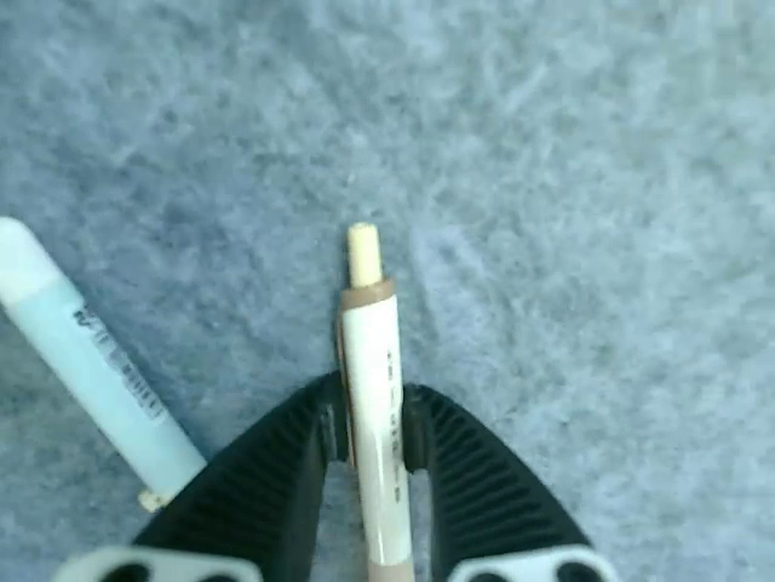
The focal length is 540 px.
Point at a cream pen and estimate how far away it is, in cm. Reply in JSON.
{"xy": [369, 363], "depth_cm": 10.6}
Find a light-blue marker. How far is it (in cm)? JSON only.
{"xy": [91, 363], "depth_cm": 10.8}
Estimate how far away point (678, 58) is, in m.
0.091
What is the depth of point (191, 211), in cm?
10.4
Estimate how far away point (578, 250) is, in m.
0.104
